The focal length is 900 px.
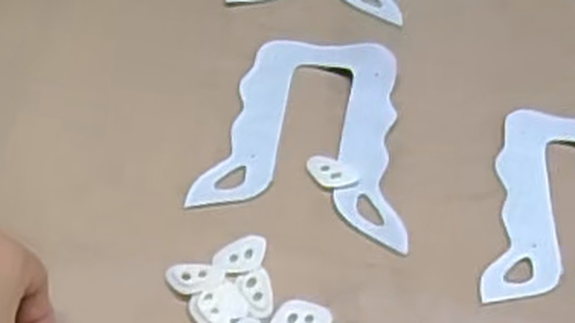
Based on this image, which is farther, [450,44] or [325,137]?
[450,44]

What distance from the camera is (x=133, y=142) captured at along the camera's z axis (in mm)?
438

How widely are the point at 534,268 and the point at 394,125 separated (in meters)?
0.10

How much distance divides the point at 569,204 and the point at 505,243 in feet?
0.14

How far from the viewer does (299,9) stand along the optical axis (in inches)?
20.28

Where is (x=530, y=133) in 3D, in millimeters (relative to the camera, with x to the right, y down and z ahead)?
(123, -15, 472)

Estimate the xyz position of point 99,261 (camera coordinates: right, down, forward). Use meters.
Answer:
(-0.083, 0.044, 0.397)

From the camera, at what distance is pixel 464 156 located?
0.46 metres

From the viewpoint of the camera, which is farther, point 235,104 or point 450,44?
point 450,44

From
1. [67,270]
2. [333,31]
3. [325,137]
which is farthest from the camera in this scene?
[333,31]

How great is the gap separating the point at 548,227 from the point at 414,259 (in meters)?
0.07

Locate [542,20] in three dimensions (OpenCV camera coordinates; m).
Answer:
(0.148, -0.083, 0.538)

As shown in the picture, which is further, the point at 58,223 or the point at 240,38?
the point at 240,38

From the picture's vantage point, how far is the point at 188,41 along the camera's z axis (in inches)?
19.10

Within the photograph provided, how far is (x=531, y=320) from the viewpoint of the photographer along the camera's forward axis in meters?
0.40

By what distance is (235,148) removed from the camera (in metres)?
0.44

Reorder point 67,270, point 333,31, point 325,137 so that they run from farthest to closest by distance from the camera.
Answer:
point 333,31, point 325,137, point 67,270

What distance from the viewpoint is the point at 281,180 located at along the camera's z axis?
434 millimetres

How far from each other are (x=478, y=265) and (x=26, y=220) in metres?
0.20

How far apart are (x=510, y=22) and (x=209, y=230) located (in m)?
0.23

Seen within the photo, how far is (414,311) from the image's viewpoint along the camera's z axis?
39.5cm

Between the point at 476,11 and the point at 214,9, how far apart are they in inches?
6.07

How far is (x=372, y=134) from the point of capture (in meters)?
0.46
